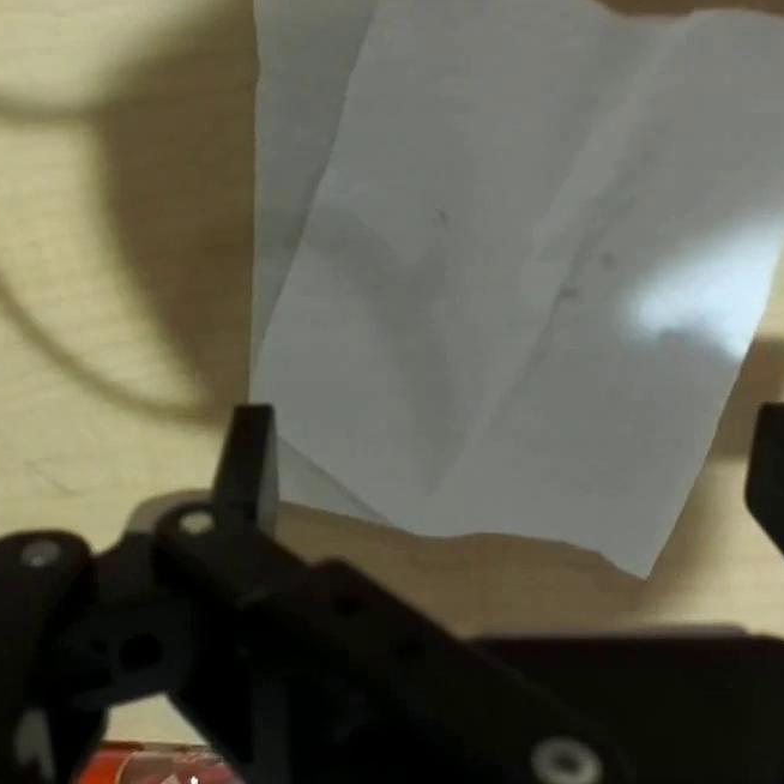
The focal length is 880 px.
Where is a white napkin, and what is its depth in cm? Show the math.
Location: (559, 168)
Edges: (258, 179), (759, 317)
Size in the image = sqrt((759 - 258)**2 + (317 - 179)**2) = 520 px
Real size ~ 14.0 cm
Depth = focal length * real size / size in the image = 880 * 14.0 / 520 = 23.7 cm
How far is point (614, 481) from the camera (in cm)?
26.4
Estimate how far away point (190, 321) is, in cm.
26.6
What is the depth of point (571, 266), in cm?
23.7
